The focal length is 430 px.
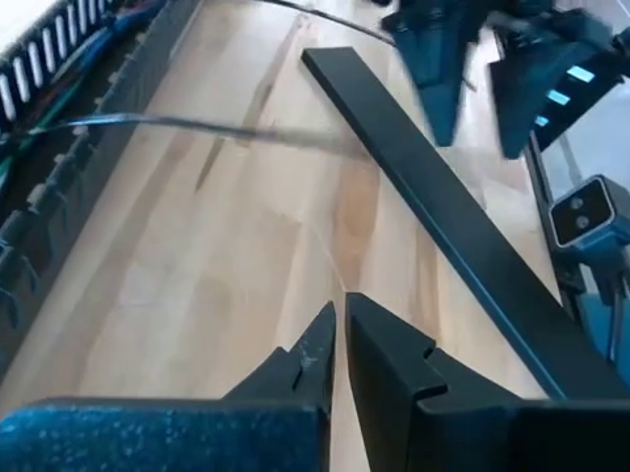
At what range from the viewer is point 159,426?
0.112 feet

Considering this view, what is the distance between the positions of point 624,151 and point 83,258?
109.09 inches

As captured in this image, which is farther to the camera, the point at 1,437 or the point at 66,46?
the point at 66,46

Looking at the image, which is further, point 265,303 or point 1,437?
point 265,303

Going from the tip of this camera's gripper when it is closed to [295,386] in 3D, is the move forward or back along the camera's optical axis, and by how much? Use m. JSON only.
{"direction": "back", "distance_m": 0.049}

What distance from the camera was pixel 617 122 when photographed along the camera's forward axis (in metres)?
2.46

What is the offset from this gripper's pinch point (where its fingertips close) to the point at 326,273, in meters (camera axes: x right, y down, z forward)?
(0.000, 0.000, 0.123)

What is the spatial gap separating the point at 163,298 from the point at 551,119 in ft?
2.30

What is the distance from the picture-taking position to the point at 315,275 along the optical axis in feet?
0.75

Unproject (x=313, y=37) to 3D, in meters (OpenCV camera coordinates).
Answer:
(-0.002, -0.176, 0.376)

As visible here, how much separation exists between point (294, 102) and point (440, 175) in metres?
0.12

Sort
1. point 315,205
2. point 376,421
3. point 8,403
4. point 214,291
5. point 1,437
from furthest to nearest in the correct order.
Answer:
point 315,205 > point 214,291 > point 8,403 > point 376,421 > point 1,437

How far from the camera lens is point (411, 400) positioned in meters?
0.06

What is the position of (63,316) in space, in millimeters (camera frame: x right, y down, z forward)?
(-104, 33, 170)

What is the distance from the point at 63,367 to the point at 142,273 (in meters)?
0.05

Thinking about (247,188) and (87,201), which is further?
(247,188)

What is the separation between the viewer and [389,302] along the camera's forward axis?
238 millimetres

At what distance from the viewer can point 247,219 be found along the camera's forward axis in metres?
0.23

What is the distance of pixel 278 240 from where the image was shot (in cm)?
23.4

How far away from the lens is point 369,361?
80 millimetres

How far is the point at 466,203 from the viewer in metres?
0.31

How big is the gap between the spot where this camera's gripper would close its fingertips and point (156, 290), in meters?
0.11

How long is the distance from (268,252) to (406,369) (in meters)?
0.17

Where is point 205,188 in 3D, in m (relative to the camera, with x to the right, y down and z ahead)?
(-0.061, -0.027, 0.236)

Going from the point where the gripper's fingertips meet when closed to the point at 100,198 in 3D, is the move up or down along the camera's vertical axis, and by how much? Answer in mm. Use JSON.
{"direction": "up", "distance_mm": 39}

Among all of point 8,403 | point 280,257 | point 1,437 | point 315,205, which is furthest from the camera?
point 315,205

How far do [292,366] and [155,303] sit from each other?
0.459 feet
